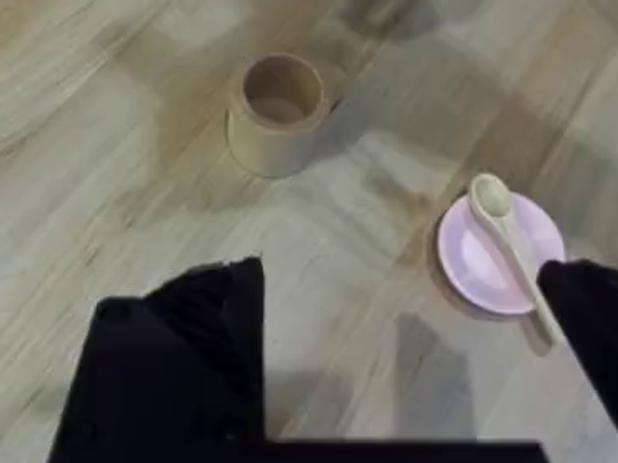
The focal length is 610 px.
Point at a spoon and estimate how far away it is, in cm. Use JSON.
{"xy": [490, 192], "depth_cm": 37.5}
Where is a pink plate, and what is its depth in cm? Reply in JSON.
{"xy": [475, 265], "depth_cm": 37.2}
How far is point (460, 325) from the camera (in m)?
0.363
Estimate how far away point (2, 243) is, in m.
0.354
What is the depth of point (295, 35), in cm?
42.1
